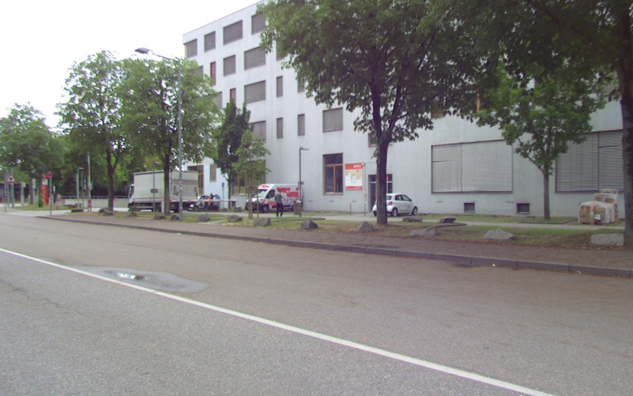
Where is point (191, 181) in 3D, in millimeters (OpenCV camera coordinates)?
(-10615, -1332, 38438)

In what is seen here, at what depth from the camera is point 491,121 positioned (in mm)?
25055

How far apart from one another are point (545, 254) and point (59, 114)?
103ft

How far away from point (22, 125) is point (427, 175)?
41770 millimetres

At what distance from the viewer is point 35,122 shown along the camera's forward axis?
4932 cm

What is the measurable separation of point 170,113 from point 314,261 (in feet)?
75.5

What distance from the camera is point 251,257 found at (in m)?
11.2

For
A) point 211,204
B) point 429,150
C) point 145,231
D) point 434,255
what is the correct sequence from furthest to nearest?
point 211,204, point 429,150, point 145,231, point 434,255

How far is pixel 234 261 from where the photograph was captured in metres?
10.7

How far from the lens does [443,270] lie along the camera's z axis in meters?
8.99

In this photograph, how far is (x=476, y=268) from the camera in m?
9.04

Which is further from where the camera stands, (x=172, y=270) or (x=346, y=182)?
(x=346, y=182)

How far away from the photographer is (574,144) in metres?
25.8

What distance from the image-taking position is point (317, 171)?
39.7 m

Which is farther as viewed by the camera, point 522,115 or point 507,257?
point 522,115

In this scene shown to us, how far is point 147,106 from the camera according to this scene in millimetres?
26834

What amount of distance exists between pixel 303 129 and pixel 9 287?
34.1m

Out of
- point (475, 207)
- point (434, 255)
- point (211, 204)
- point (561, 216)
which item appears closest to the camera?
point (434, 255)

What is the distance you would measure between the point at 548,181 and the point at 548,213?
1700 millimetres

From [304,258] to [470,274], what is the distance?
4.15 metres

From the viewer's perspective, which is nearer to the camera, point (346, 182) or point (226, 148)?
point (346, 182)

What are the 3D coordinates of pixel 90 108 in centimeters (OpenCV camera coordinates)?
(-1625, -626, 3290)

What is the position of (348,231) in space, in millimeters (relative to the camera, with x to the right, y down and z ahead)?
(1181, 1181, 15894)
